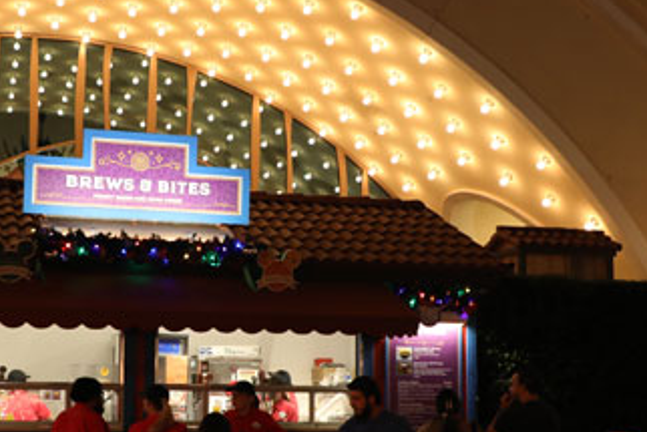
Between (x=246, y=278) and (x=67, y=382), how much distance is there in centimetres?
201

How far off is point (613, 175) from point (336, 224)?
8090 mm

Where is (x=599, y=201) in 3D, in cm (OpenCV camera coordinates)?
(444, -21, 1791)

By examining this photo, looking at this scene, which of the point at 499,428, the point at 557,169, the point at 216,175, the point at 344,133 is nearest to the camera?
the point at 499,428

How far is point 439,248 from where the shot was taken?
11.2 m

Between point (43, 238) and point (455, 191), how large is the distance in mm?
13494

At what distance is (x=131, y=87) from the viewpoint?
2197 cm

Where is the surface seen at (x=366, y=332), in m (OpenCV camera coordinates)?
(0.43, 1.16, 10.67)

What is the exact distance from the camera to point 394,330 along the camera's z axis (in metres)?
10.7

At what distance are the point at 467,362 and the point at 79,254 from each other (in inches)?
171

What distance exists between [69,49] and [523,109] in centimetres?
929

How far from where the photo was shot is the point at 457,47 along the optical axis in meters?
17.8

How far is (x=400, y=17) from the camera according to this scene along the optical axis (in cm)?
1762

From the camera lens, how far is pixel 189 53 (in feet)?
71.5

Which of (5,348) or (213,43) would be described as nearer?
(5,348)

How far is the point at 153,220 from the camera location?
9938 mm

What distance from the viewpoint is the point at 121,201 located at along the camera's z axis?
32.3ft

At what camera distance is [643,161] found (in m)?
18.1

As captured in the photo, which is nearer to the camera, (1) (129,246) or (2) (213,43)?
(1) (129,246)

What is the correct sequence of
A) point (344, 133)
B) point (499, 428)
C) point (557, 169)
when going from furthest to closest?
1. point (344, 133)
2. point (557, 169)
3. point (499, 428)

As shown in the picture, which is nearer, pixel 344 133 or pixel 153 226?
pixel 153 226

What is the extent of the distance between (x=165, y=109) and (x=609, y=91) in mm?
8857

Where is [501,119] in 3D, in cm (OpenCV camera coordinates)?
(299, -162, 1873)
